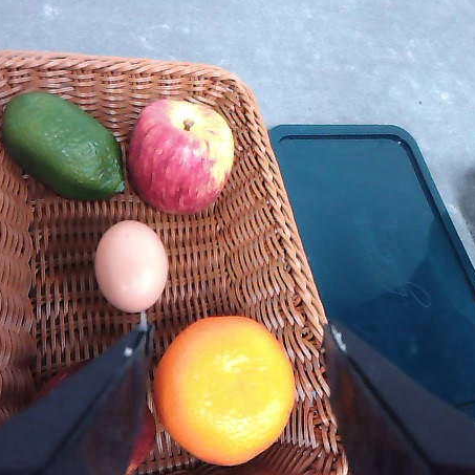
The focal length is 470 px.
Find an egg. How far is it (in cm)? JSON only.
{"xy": [130, 259], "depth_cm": 28.4}
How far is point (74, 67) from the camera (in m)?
0.323
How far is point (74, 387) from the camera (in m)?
0.092
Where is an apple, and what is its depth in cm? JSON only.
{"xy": [181, 144], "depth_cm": 29.5}
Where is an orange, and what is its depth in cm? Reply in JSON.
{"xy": [223, 385], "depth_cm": 24.5}
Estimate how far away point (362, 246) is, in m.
0.402
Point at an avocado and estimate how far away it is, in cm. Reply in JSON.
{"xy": [60, 145], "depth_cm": 29.3}
